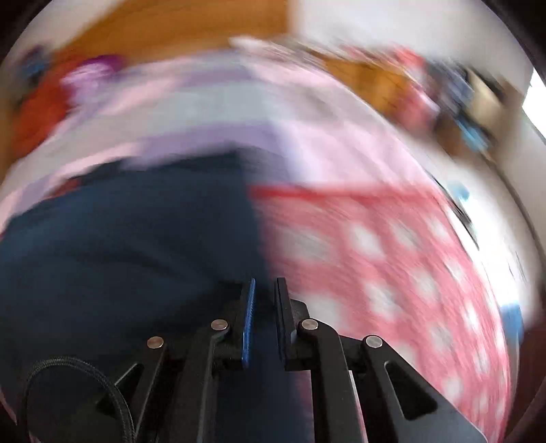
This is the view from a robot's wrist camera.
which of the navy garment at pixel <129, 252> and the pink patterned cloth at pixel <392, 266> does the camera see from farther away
pink patterned cloth
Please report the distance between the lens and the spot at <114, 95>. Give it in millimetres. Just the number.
666
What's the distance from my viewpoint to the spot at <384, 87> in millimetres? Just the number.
1247
